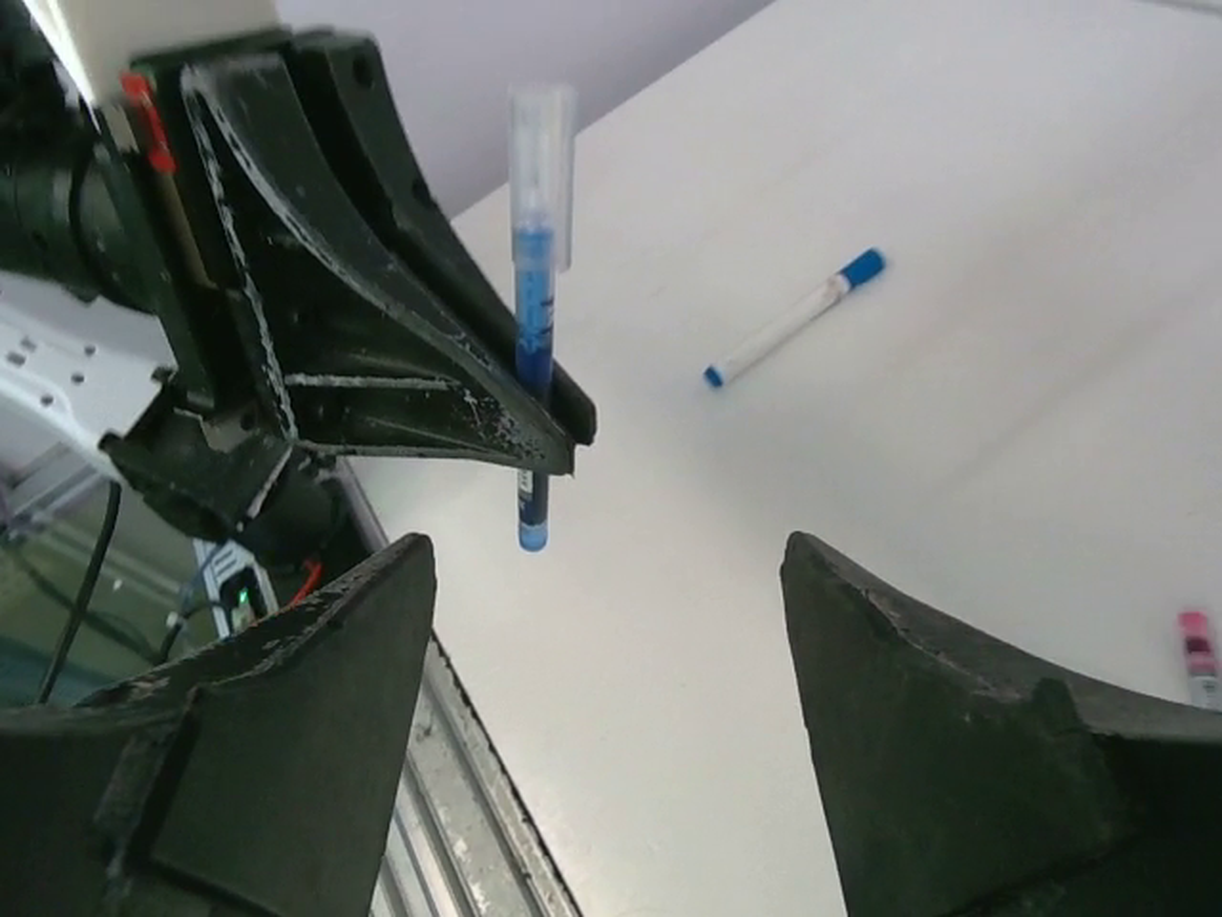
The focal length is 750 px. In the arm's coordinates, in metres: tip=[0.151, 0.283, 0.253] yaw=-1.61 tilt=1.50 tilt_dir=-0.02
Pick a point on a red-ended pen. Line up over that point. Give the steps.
Red-ended pen: pixel (1194, 621)
Where the gripper would land: (782, 783)
Gap right in the picture ≈ 0.188 m
Gap up in the picture ≈ 0.051 m
Picture right, in the arm's axes = (cos(yaw), sin(yaw)) = (cos(-1.61), sin(-1.61)) = (-0.039, -0.999)
Picture up, in the arm's axes = (-sin(yaw), cos(yaw)) = (0.999, -0.039)
Move = gap right * picture right + gap up * picture up = 0.188 * (-0.039, -0.999) + 0.051 * (0.999, -0.039) = (0.044, -0.190) m
New position = tip + move = (0.151, 0.283) + (0.044, -0.190) = (0.195, 0.093) m
Distance to move = sqrt(0.044^2 + (-0.190)^2) = 0.195 m
Lined up before the move (within 0.02 m)? 0.195 >= 0.02, so no
